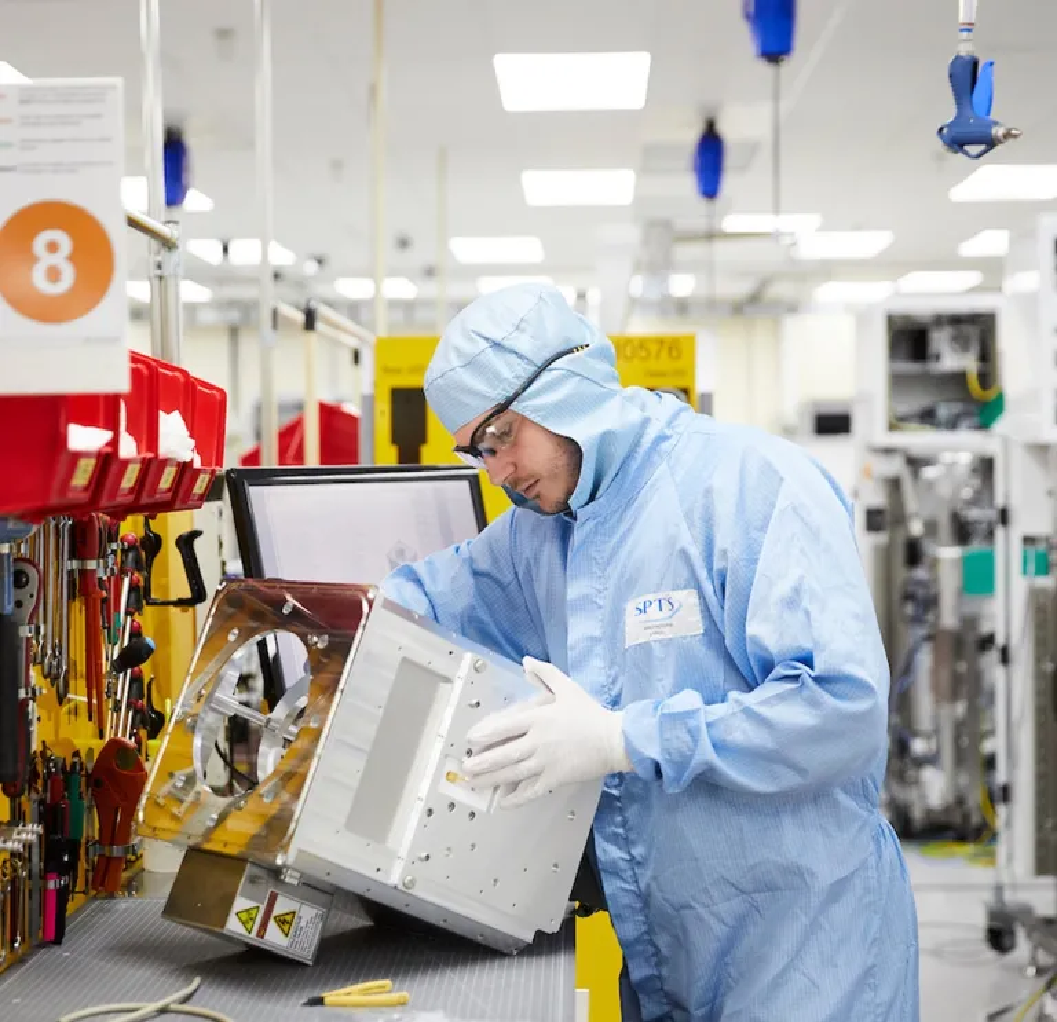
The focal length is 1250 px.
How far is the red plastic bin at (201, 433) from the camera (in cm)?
180.2
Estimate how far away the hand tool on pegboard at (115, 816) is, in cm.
190.6
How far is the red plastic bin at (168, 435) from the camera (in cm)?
161.3
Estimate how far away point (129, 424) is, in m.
1.467
